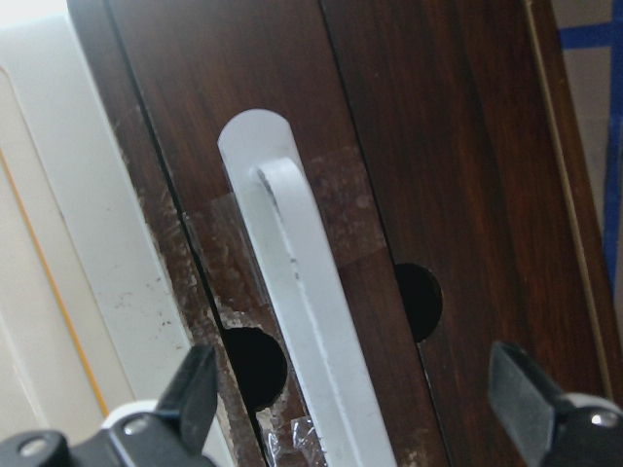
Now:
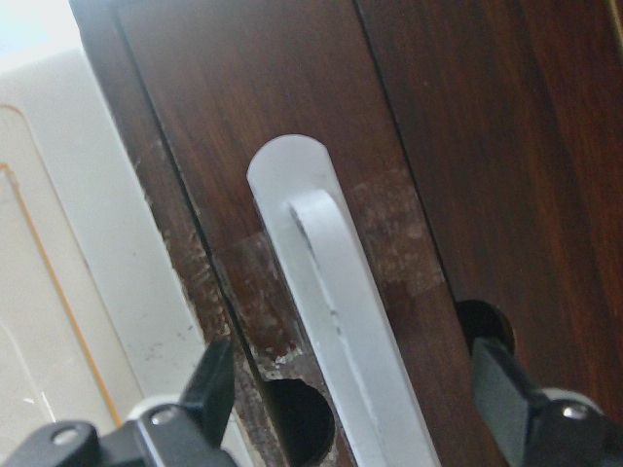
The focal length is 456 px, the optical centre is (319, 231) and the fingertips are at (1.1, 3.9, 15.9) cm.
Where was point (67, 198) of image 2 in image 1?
[46, 154]
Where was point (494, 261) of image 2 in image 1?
[427, 231]
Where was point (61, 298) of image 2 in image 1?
[36, 246]
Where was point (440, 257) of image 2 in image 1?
[383, 225]
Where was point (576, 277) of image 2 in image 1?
[494, 248]
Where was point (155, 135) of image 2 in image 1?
[134, 101]
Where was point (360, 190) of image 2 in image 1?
[317, 163]
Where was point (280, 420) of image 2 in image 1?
[239, 364]
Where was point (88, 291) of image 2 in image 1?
[62, 241]
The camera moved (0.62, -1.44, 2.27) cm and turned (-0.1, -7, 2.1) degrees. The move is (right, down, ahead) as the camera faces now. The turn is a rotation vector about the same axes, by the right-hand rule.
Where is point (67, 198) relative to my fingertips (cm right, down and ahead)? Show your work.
Same point in image 1: (46, 154)
Lens distortion: small
With the camera's turn undone = (46, 154) rotated by (0.1, 7, -2.1) degrees = (114, 166)
Parallax in x = 114 - 67 = 47 px
Pixels from centre = 114 - 319 = -205 px
Depth = (focal length × move right - pixels from centre × move ahead) / parallax = (456 × 0.62 - (-205) × 2.27) / 47 = (282.72 - (-465.35)) / 47 = 748.07 / 47 = 15.9 cm
Right of the camera = (x - centre x) × depth / focal length = (67 - 319) × 15.9 / 456 = -8.8 cm
Down from the camera = (y - centre y) × depth / focal length = (198 - 231) × 15.9 / 456 = -1.2 cm
From the fingertips = (right, down, depth) - fingertips = (-8.8, -1.2, 15.9) - (1.1, 3.9, 15.9) = (-9.9, -5.1, 0.0) cm
Is that point where the fingertips would close? no
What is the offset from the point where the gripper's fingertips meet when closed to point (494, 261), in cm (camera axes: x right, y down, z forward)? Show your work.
Same point in image 1: (427, 231)
Lens distortion: small
With the camera's turn undone = (427, 231) rotated by (0.1, 7, -2.1) degrees = (488, 225)
Parallax in y = 225 - 261 = -36 px
Pixels from centre = 225 - 231 = -6 px
Depth = (focal length × move down - pixels from centre × move ahead) / parallax = (456 × (-1.44) - (-6) × 2.27) / (-36) = (-656.64 - (-13.62)) / (-36) = -643.02 / (-36) = 17.9 cm
Right of the camera = (x - centre x) × depth / focal length = (494 - 319) × 17.9 / 456 = 6.9 cm
Down from the camera = (y - centre y) × depth / focal length = (261 - 231) × 17.9 / 456 = 1.2 cm
From the fingertips = (right, down, depth) - fingertips = (6.9, 1.2, 17.9) - (1.1, 3.9, 15.9) = (5.8, -2.7, 2.0) cm
Is that point where the fingertips would close? no
